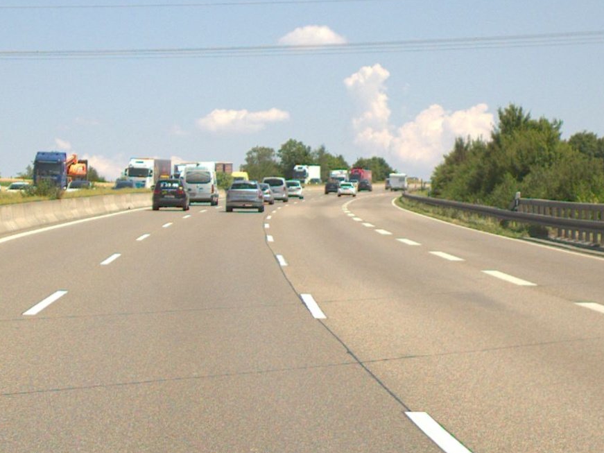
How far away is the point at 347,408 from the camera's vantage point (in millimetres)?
16759

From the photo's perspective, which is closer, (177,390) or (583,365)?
(177,390)

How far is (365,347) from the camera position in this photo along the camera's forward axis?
23.5 m

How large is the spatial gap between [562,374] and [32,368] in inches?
178

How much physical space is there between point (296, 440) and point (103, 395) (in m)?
3.37

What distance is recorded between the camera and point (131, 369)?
19979 millimetres

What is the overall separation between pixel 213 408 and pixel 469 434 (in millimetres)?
2199

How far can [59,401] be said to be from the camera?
16957 millimetres

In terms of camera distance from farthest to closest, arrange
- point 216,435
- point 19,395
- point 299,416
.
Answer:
point 19,395 → point 299,416 → point 216,435

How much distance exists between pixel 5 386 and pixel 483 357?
5.43m

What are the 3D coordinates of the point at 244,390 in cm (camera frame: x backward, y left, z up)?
(-1804, 44, -124)

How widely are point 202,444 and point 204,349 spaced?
27.7 ft

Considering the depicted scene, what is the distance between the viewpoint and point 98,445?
46.1 ft

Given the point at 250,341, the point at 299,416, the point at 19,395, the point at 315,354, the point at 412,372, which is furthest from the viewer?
the point at 250,341

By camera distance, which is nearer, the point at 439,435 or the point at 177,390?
the point at 439,435

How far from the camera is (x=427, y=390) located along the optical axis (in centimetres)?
1832

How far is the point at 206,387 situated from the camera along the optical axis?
18433 mm

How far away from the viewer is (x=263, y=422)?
1567cm

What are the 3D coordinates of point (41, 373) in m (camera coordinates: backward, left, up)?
(-19.23, 2.11, -1.19)

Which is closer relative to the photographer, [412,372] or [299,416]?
[299,416]

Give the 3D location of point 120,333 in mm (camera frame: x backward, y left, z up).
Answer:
(-24784, 1901, -1107)

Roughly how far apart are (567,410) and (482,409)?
24.1 inches

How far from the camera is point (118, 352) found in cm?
2184
